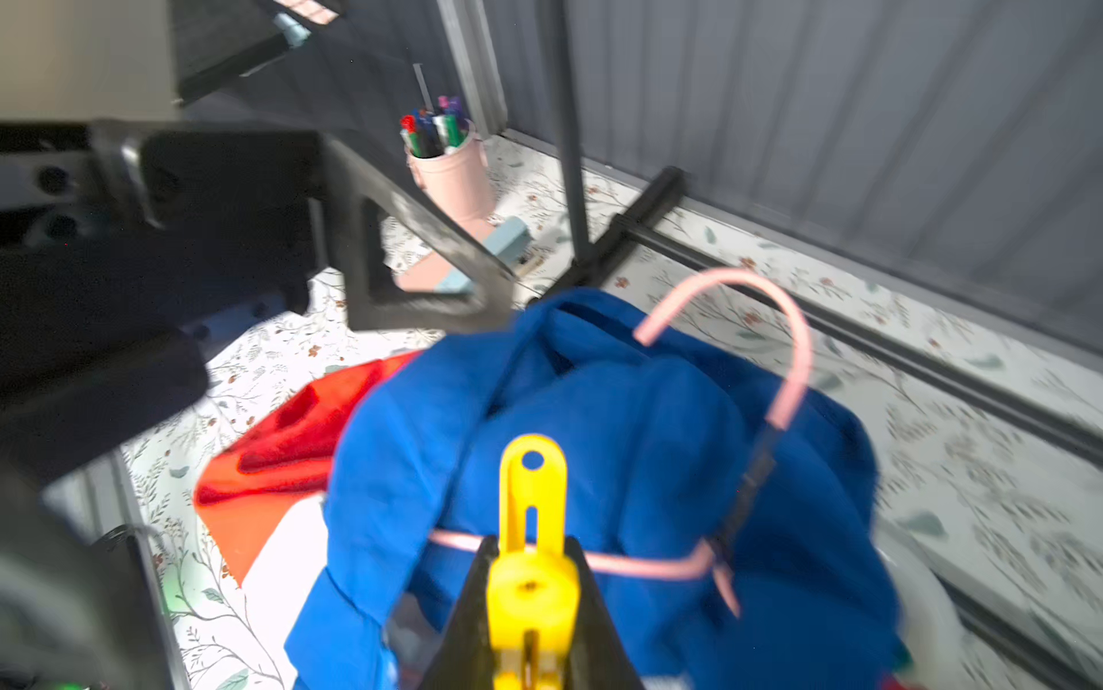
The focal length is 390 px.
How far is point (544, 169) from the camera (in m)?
0.630
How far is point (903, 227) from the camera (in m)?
0.403
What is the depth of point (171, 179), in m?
0.092
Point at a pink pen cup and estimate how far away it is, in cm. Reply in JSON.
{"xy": [450, 176], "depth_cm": 51.6}
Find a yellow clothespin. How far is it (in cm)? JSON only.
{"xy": [534, 578], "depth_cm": 6.1}
